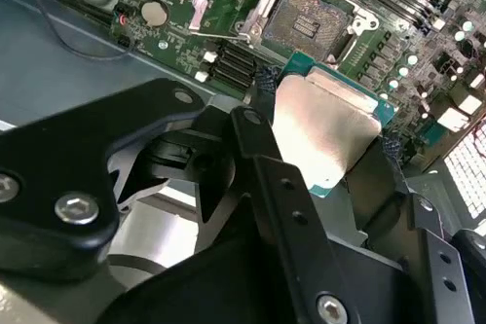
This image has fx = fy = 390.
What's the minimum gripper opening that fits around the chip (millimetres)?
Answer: 56 millimetres
